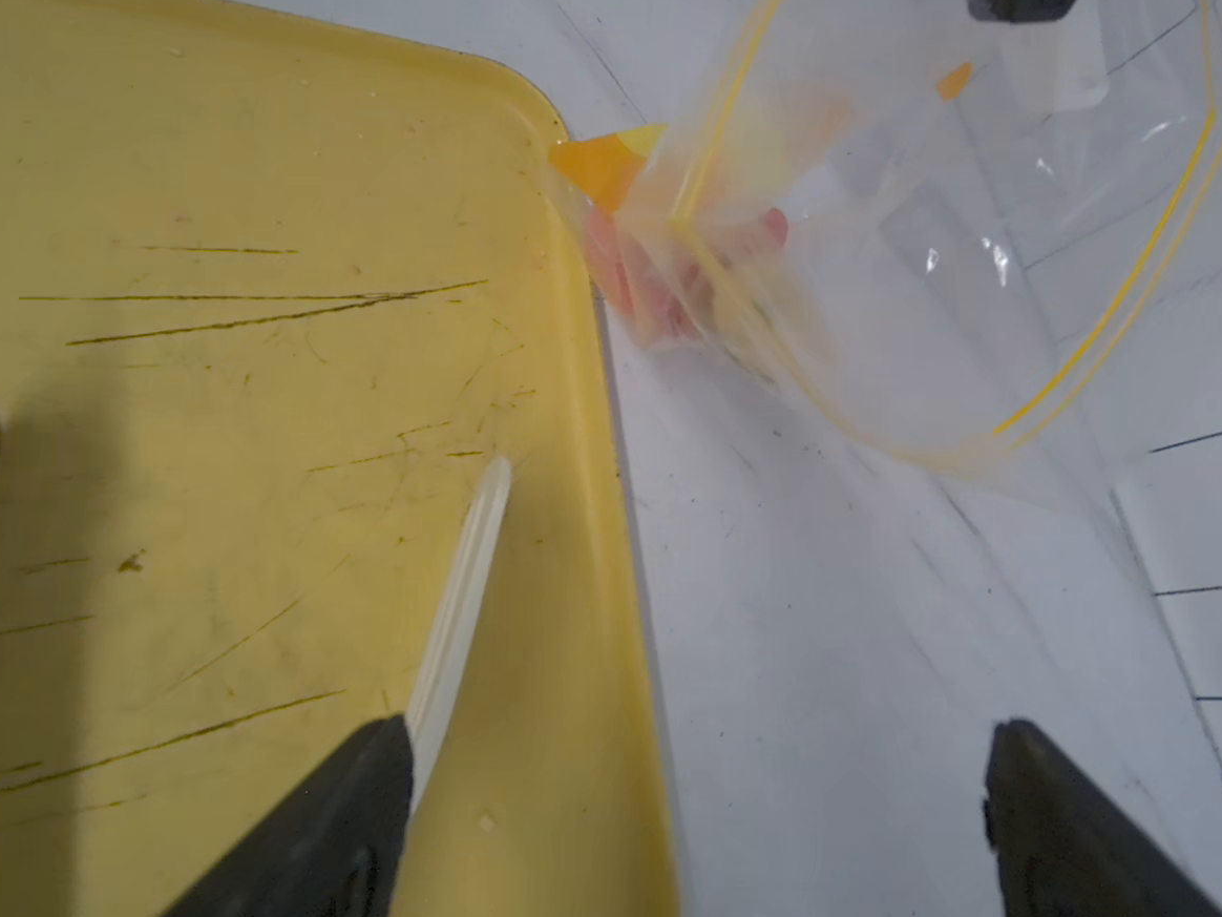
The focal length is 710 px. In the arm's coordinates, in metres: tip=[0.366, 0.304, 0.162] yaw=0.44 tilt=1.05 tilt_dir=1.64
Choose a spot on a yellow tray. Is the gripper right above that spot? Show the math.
Yellow tray: at (203, 219)
Spot straight below the gripper: (434, 751)
Gap right in the image ≈ -0.094 m
Gap up in the image ≈ 0.134 m
Image right, in the arm's axes = (cos(yaw), sin(yaw)) = (cos(0.44), sin(0.44)) = (0.905, 0.426)
Image up, in the arm's axes = (-sin(yaw), cos(yaw)) = (-0.426, 0.905)
Move = gap right × image right + gap up × image up = -0.094 × (0.905, 0.426) + 0.134 × (-0.426, 0.905) = (-0.142, 0.081) m
Goal = tip + move = (0.366, 0.304) + (-0.142, 0.081) = (0.224, 0.385) m
Length of the move = √((-0.142)² + 0.081²) = 0.163 m
Lined up (within 0.02 m)? 0.163 ≥ 0.02, so no
